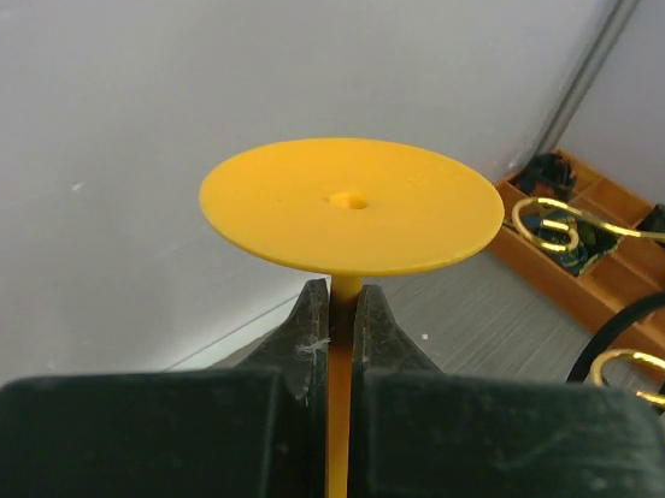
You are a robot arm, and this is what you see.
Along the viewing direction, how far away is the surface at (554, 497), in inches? 1.2 in.
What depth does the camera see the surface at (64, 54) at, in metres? Its depth is about 0.233 m.
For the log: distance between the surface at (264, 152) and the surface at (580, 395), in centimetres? Estimated: 11.8 cm.
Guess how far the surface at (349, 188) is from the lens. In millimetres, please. Somewhere near 123 mm.
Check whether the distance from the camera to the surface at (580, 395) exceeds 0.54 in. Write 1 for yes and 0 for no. 1
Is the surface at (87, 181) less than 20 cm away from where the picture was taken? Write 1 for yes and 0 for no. 0
